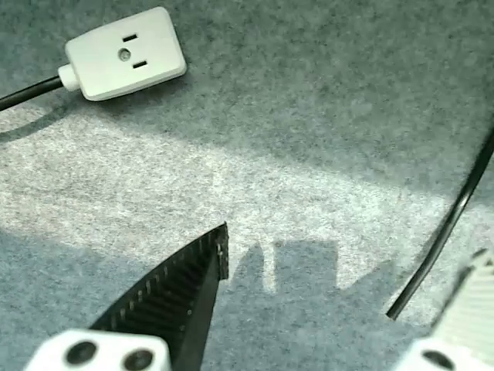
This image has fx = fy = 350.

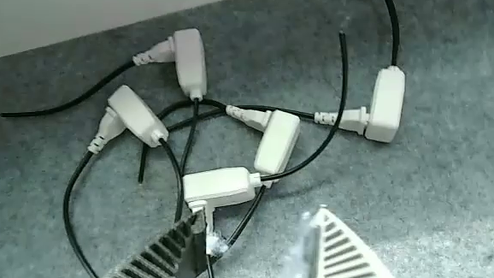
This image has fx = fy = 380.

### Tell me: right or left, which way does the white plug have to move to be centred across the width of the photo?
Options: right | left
right

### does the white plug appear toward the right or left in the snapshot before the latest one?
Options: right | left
left

